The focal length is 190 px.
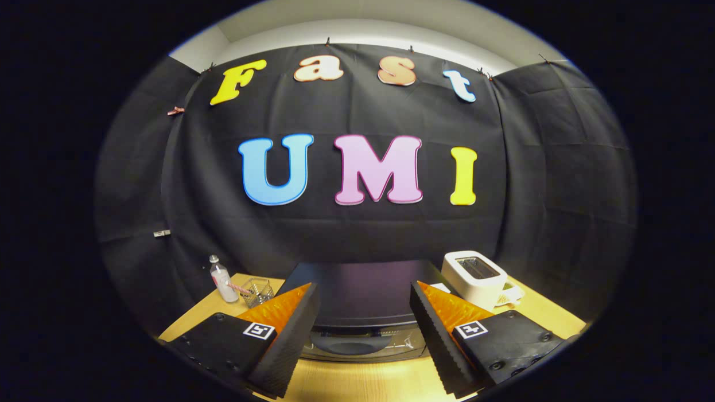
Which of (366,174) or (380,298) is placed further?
(366,174)

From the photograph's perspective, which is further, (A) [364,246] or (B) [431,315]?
(A) [364,246]

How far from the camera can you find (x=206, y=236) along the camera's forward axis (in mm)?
661

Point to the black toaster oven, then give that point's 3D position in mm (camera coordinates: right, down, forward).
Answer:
(362, 296), at (7, 181, 275)

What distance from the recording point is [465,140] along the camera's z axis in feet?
2.59

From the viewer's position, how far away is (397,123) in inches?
29.89

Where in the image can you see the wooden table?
(359, 385)

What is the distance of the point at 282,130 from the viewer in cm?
72.2

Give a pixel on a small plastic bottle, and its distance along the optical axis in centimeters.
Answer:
[222, 280], 39.8 centimeters

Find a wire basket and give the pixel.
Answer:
(257, 292)

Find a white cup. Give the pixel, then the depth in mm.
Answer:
[511, 294], 355 mm

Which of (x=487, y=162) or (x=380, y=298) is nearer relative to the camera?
(x=380, y=298)

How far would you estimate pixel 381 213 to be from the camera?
0.76 meters

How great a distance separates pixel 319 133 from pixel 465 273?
766 mm

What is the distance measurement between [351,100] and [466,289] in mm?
907

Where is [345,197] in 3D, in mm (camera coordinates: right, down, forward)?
(-50, -16, 754)

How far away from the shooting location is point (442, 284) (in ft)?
0.95

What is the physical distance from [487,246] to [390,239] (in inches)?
22.85

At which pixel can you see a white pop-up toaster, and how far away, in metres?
(477, 277), 0.358 metres

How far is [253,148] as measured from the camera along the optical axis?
0.71 metres

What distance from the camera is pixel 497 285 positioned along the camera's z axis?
0.30 meters

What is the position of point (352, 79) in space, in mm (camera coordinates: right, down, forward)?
(-32, -680, 731)

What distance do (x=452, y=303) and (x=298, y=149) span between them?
0.78 metres
